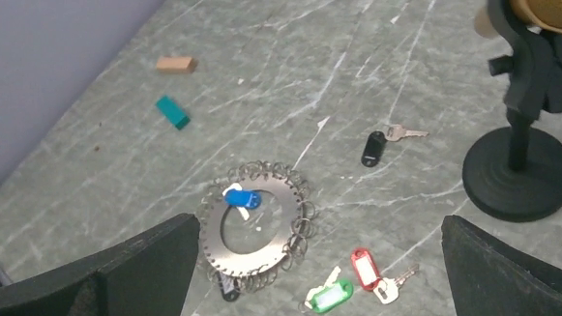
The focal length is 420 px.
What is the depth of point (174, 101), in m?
0.69
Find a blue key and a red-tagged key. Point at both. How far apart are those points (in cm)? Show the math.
Blue key: at (237, 198), depth ≈ 54.2 cm
Red-tagged key: at (365, 267), depth ≈ 45.2 cm
Gap in the image plane ≈ 17.2 cm
Depth gap = 54.2 - 45.2 = 9.0 cm
Total distance = √(gap in the image plane² + depth gap²) = √(17.2² + 9.0²) = 19.4 cm
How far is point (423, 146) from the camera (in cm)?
50.3
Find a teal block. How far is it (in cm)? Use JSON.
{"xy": [171, 111], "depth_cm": 66.1}
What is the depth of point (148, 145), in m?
0.66
